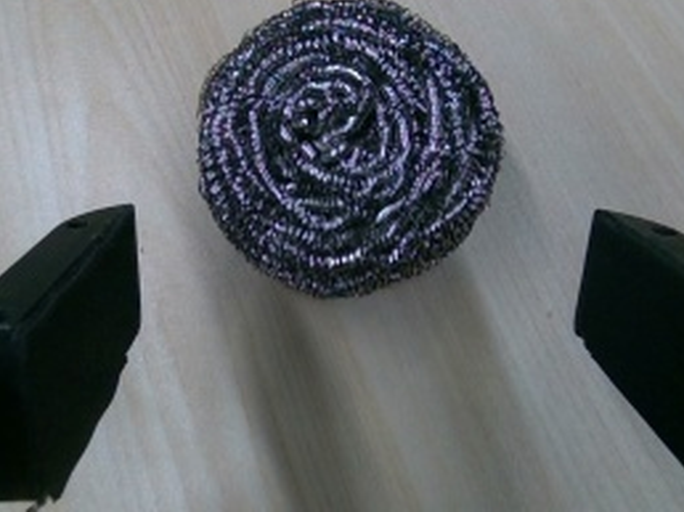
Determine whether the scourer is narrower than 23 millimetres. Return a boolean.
False
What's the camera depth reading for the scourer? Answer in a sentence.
Its depth is about 102 millimetres.
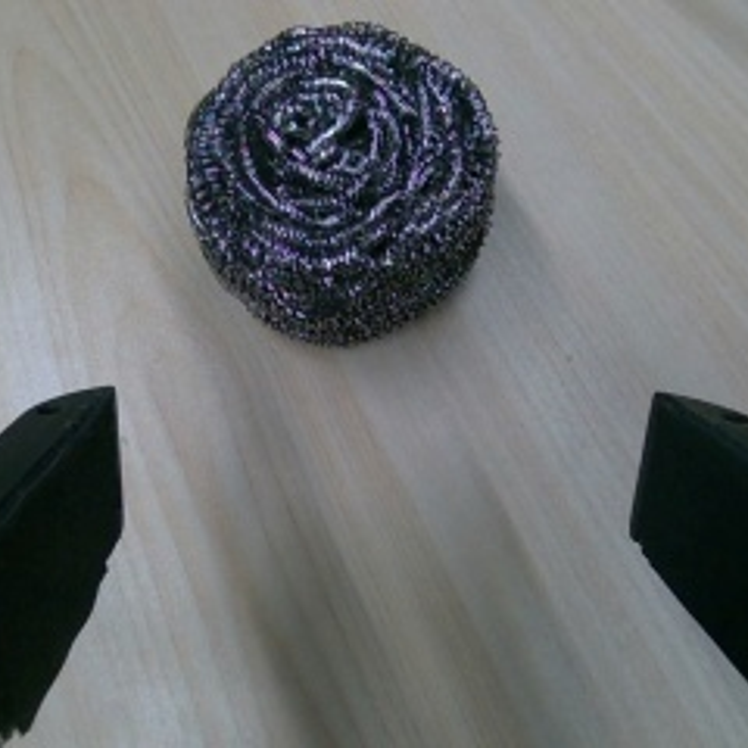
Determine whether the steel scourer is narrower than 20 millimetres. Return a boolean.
False
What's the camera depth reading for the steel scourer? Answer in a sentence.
Its depth is about 114 millimetres.
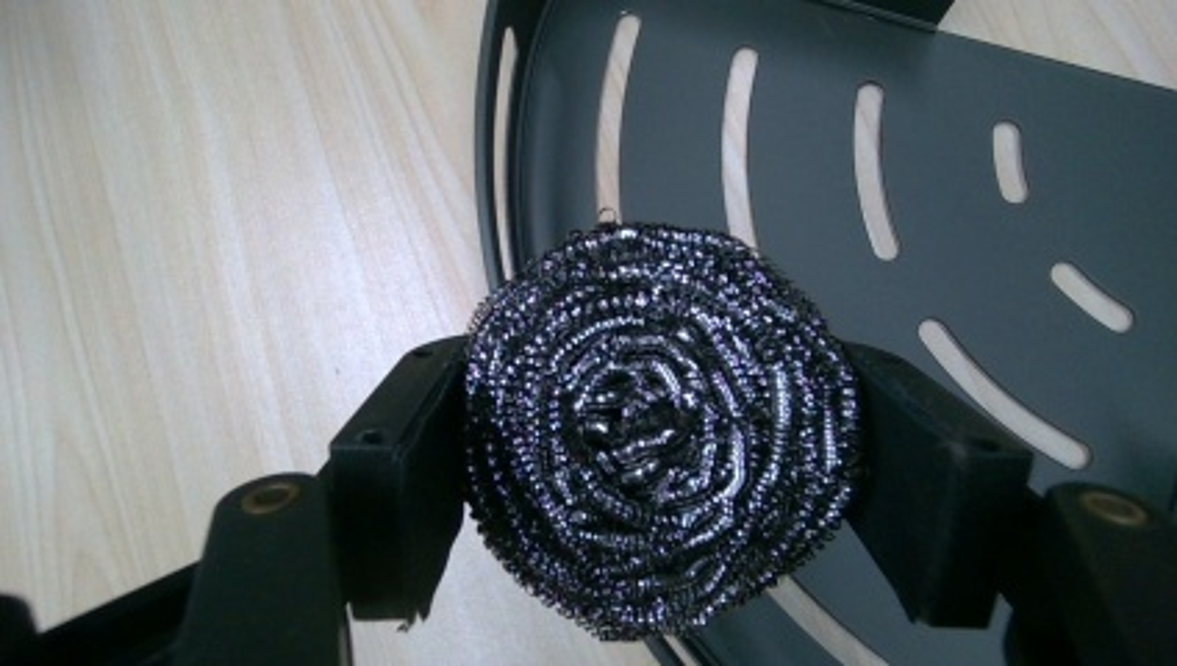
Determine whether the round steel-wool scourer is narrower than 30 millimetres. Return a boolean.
False
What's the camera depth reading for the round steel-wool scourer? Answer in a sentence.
Its depth is about 68 millimetres.
